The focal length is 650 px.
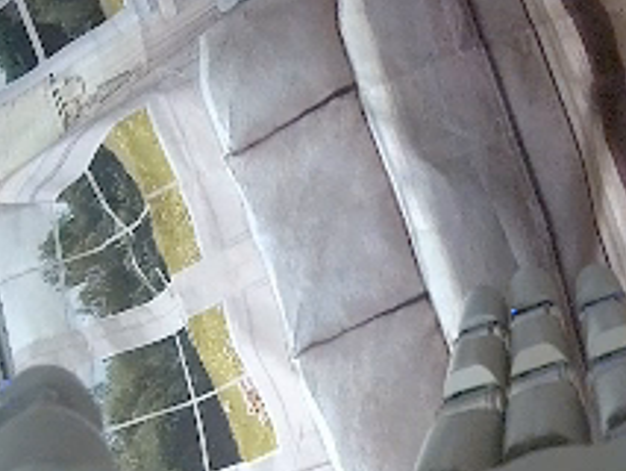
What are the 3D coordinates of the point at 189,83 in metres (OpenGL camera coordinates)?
(-0.110, 0.133, -0.702)

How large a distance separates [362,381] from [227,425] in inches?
8.17

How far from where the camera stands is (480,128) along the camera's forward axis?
576 millimetres

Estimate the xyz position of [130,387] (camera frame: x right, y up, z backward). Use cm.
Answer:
(-19.3, -15.9, -79.3)

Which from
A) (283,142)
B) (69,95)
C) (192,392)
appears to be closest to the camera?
(283,142)

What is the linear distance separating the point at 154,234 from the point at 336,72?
0.812 ft

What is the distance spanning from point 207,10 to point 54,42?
20.5cm

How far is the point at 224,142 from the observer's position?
2.230 ft

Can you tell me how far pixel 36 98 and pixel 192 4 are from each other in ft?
0.75

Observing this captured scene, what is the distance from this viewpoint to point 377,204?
60.5 centimetres

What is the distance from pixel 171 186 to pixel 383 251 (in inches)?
9.23

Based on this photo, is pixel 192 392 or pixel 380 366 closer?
pixel 380 366

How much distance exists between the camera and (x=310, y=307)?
63.2cm

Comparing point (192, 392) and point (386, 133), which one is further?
point (192, 392)

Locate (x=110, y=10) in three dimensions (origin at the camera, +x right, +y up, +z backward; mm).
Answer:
(-219, 234, -862)

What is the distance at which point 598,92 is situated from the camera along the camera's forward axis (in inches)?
22.06

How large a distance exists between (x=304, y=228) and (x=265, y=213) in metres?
0.04

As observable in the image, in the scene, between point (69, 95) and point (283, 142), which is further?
point (69, 95)

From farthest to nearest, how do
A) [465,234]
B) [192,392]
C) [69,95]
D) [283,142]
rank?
[69,95] → [192,392] → [283,142] → [465,234]

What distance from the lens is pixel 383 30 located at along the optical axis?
2.016ft

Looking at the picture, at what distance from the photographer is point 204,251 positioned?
69.4 cm

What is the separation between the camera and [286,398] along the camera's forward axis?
2.119 feet

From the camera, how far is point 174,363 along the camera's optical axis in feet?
2.56
